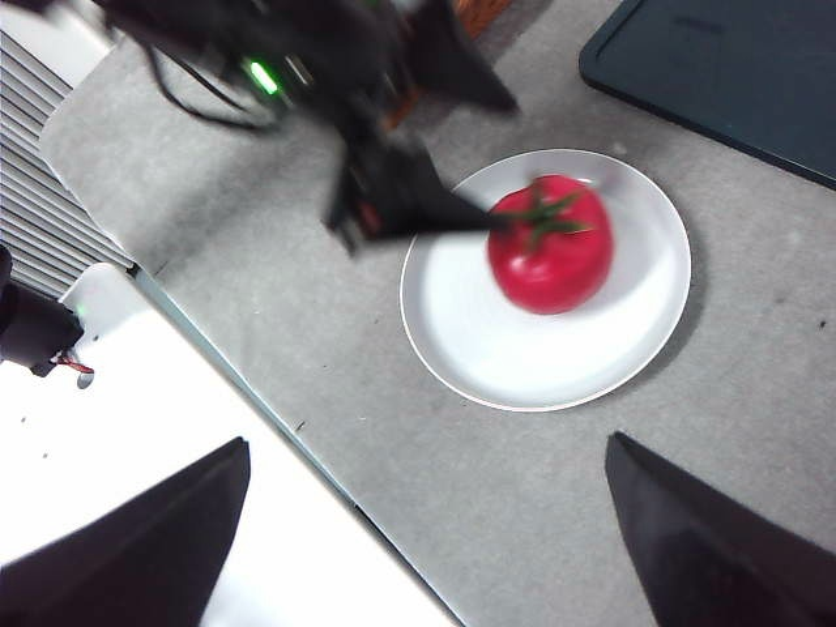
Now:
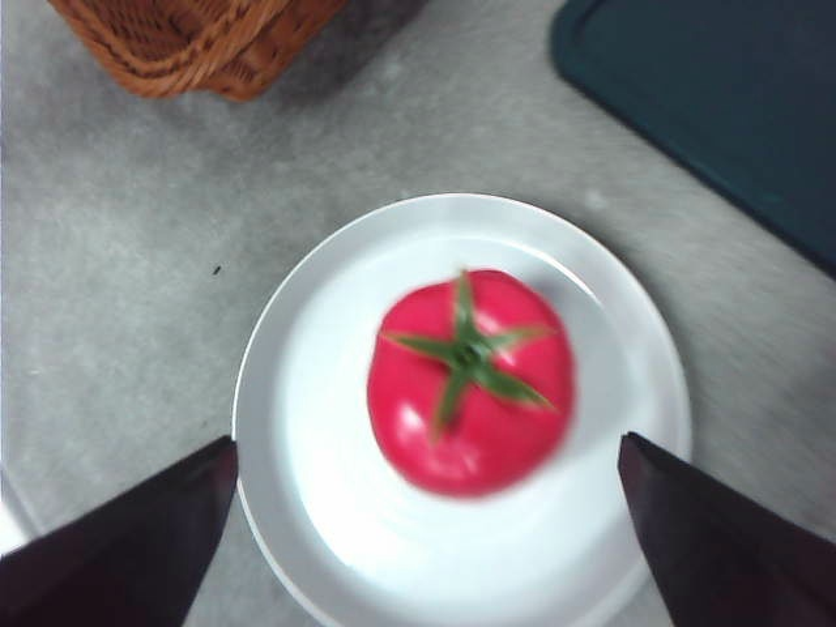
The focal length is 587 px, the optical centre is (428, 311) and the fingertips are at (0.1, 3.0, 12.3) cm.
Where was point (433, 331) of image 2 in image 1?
[521, 207]
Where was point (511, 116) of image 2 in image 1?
[559, 112]
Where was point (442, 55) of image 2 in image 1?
[512, 86]
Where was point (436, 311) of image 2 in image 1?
[522, 198]
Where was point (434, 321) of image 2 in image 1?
[522, 202]
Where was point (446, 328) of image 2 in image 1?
[529, 204]
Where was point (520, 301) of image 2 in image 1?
[571, 184]
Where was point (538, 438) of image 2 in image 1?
[591, 258]
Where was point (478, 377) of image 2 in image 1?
[551, 225]
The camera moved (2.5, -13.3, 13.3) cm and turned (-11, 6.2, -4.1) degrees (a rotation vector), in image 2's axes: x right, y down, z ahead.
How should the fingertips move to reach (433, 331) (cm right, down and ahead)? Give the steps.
Same point in image 1: (521, 207)
Lens distortion: small
Without the rotation = (521, 207) rotated by (11, -6.2, 4.1) degrees = (471, 92)
Disparity in y = 92 − 331 = -239 px
Pixels from centre = 92 − 311 = -219 px
Depth = (focal length × move down − pixels from centre × move ahead) ÷ disparity = (587 × (-13.3) − (-219) × 13.3) ÷ (-239) = (-7807.1 − (-2912.7)) ÷ (-239) = -4894.4 ÷ (-239) = 20.5 cm
Right of the camera = (x − centre x) × depth ÷ focal length = (433 − 428) × 20.5 ÷ 587 = 0.2 cm
Down from the camera = (y − centre y) × depth ÷ focal length = (331 − 311) × 20.5 ÷ 587 = 0.7 cm
From the fingertips = (right, down, depth) − fingertips = (0.2, 0.7, 20.5) − (0.1, 3.0, 12.3) = (0.1, -2.3, 8.2) cm
Is that point where the fingertips would close? no
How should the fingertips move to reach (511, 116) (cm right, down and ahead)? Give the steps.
Same point in image 1: (559, 112)
Lens distortion: small
Without the rotation = (559, 112) rotated by (11, -6.2, 4.1) degrees = (521, -10)
Disparity in y = -10 − 116 = -126 px
Pixels from centre = -10 − 311 = -321 px
Depth = (focal length × move down − pixels from centre × move ahead) ÷ disparity = (587 × (-13.3) − (-321) × 13.3) ÷ (-126) = (-7807.1 − (-4269.3)) ÷ (-126) = -3537.8 ÷ (-126) = 28.1 cm
Right of the camera = (x − centre x) × depth ÷ focal length = (511 − 428) × 28.1 ÷ 587 = 4.0 cm
Down from the camera = (y − centre y) × depth ÷ focal length = (116 − 311) × 28.1 ÷ 587 = -9.3 cm
From the fingertips = (right, down, depth) − fingertips = (4.0, -9.3, 28.1) − (0.1, 3.0, 12.3) = (3.9, -12.3, 15.8) cm
Is that point where the fingertips would close? no
